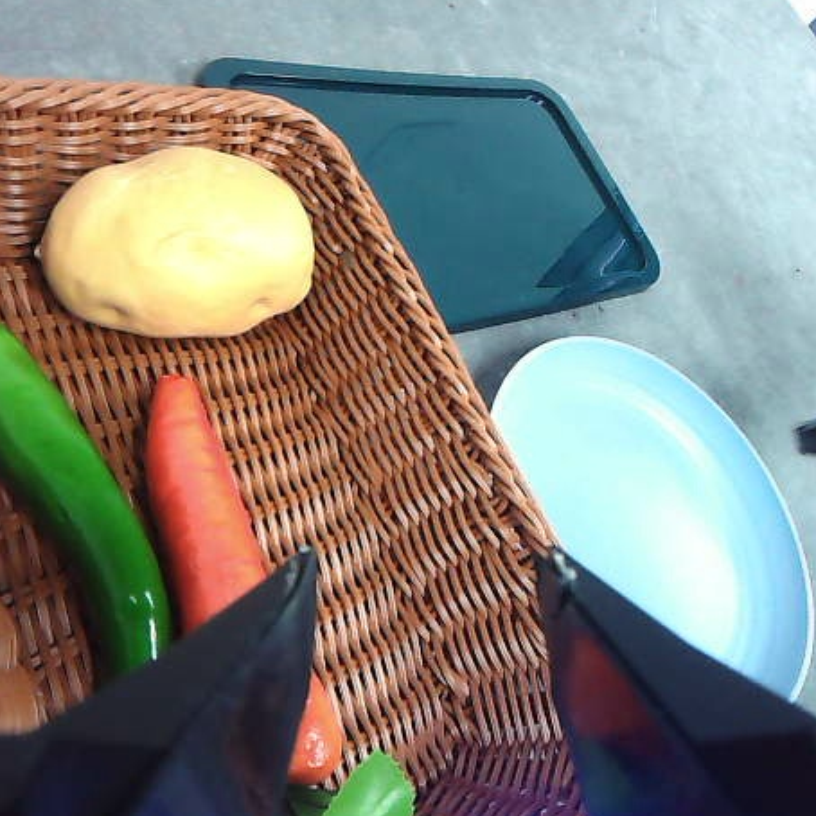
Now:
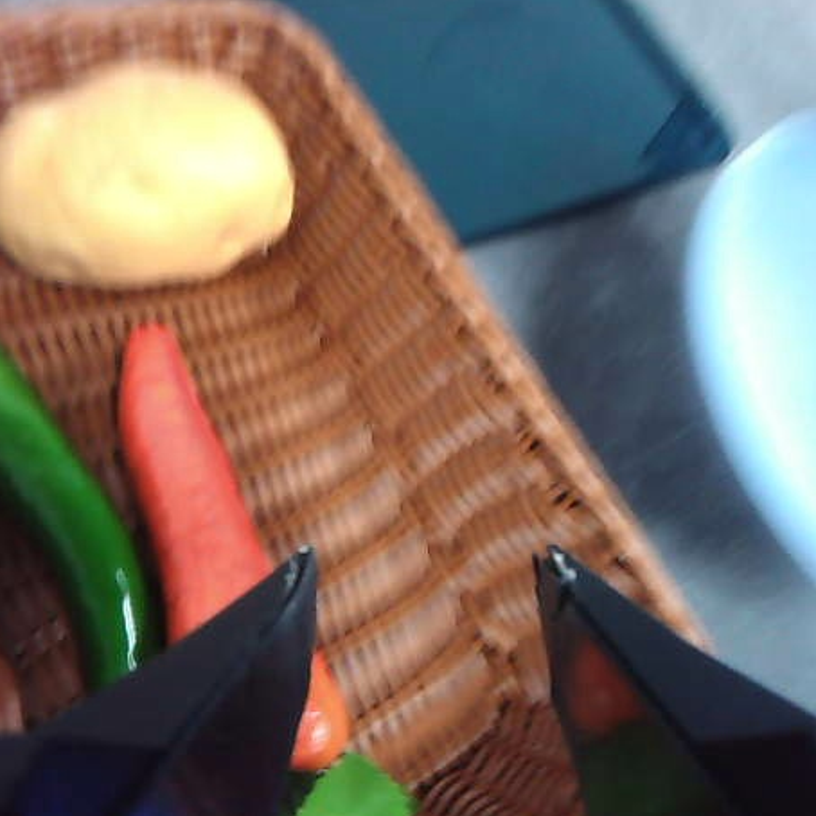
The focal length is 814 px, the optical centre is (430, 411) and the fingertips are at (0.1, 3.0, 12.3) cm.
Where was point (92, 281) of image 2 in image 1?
[134, 328]
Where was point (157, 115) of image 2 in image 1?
[211, 189]
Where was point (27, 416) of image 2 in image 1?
[78, 443]
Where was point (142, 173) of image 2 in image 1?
[196, 239]
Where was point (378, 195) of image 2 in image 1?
[388, 277]
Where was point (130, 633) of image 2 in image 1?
[154, 652]
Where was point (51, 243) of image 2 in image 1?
[107, 292]
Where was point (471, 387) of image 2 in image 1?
[457, 453]
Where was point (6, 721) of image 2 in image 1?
[33, 722]
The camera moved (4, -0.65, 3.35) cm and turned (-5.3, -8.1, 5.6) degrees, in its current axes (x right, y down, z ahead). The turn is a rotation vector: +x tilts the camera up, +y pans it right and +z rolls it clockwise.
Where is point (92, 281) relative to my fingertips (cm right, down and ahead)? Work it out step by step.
Same point in image 1: (134, 328)
Lens distortion: small
Corrected for the turn = (134, 328) rotated by (5.3, 8.1, -5.6) degrees = (246, 279)
Parallax in x = 246 − 92 = 154 px
Pixels from centre = 246 − 430 = -184 px
Depth = (focal length × move right − pixels from centre × move ahead) ÷ parallax = (814 × 4 − (-184) × 3.35) ÷ 154 = (3256 − (-616.4)) ÷ 154 = 3872.4 ÷ 154 = 25.1 cm
Right of the camera = (x − centre x) × depth ÷ focal length = (92 − 430) × 25.1 ÷ 814 = -10.4 cm
Down from the camera = (y − centre y) × depth ÷ focal length = (281 − 411) × 25.1 ÷ 814 = -4.0 cm
From the fingertips = (right, down, depth) − fingertips = (-10.4, -4.0, 25.1) − (0.1, 3.0, 12.3) = (-10.5, -7.0, 12.8) cm
If I closed now, would that point be between the fingertips? no
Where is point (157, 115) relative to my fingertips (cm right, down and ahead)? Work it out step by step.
Same point in image 1: (211, 189)
Lens distortion: small
Corrected for the turn = (211, 189) rotated by (5.3, 8.1, -5.6) degrees = (302, 131)
Parallax in x = 302 − 157 = 145 px
Pixels from centre = 302 − 430 = -128 px
Depth = (focal length × move right − pixels from centre × move ahead) ÷ parallax = (814 × 4 − (-128) × 3.35) ÷ 145 = (3256 − (-428.8)) ÷ 145 = 3684.8 ÷ 145 = 25.4 cm
Right of the camera = (x − centre x) × depth ÷ focal length = (157 − 430) × 25.4 ÷ 814 = -8.5 cm
Down from the camera = (y − centre y) × depth ÷ focal length = (115 − 411) × 25.4 ÷ 814 = -9.2 cm
From the fingertips = (right, down, depth) − fingertips = (-8.5, -9.2, 25.4) − (0.1, 3.0, 12.3) = (-8.6, -12.2, 13.1) cm
If I closed now, would that point be between the fingertips? no
